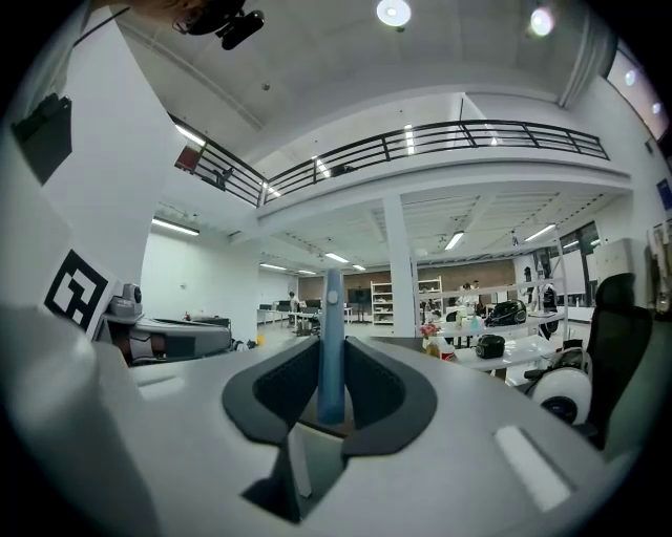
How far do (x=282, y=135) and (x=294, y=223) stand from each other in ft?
7.83

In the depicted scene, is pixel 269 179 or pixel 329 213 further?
pixel 269 179

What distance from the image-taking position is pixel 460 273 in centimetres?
483.2

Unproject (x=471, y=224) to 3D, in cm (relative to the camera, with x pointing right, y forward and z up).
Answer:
(258.6, 240.7, 75.1)

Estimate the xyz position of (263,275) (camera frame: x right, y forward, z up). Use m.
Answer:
(-2.658, 5.577, -0.394)

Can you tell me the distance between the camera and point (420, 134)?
1.84 metres

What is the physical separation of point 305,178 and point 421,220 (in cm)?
229.4

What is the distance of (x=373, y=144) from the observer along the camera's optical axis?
222.9 cm

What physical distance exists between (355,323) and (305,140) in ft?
22.51

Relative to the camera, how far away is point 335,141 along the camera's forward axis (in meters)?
4.38

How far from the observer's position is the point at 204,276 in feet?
8.99

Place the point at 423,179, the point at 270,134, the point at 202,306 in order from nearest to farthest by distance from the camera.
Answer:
the point at 423,179
the point at 202,306
the point at 270,134

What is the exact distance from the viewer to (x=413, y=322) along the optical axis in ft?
4.63

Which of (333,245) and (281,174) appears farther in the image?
(333,245)

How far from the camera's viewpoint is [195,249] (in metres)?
2.61

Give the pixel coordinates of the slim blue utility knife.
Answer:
(331, 346)

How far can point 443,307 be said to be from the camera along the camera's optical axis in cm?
492.7

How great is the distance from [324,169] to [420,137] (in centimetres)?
159.3
